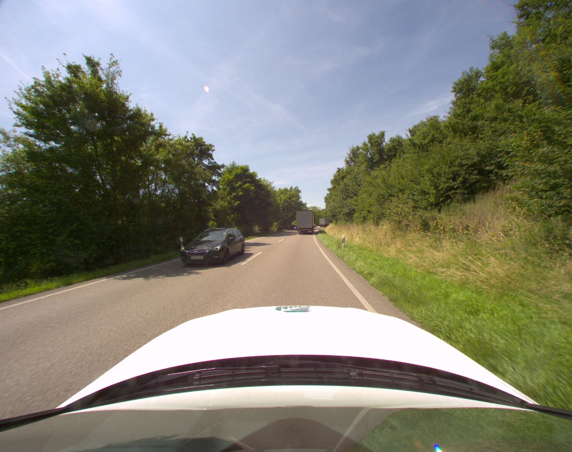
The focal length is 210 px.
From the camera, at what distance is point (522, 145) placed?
5.92m

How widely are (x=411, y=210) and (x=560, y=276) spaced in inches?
372

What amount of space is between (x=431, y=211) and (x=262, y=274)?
8976 millimetres

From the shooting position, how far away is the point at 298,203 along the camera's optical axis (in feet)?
206

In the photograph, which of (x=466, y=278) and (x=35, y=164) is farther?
(x=35, y=164)

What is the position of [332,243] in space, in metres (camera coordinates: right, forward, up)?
(3.01, 15.33, -1.30)

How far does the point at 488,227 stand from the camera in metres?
7.18

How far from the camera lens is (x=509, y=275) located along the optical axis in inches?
166

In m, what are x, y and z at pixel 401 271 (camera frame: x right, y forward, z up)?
(3.05, 5.83, -1.25)

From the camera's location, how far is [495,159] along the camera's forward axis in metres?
10.6

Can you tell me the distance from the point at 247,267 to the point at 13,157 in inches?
390

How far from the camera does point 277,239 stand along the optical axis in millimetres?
23943

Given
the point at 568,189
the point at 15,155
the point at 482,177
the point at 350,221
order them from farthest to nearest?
the point at 350,221
the point at 482,177
the point at 15,155
the point at 568,189

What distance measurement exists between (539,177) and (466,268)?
9.09ft

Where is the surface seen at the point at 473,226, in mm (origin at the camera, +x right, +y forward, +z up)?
(7042, 8219, -63)

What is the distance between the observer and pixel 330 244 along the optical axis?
15.2 meters

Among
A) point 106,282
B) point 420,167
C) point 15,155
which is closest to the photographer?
point 106,282

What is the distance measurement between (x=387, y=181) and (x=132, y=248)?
17049 mm

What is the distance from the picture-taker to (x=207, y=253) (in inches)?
361

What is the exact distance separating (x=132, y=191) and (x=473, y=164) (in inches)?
676

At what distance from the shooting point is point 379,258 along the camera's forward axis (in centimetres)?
804

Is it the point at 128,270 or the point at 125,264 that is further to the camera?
the point at 125,264

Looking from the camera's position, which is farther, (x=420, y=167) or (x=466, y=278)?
(x=420, y=167)
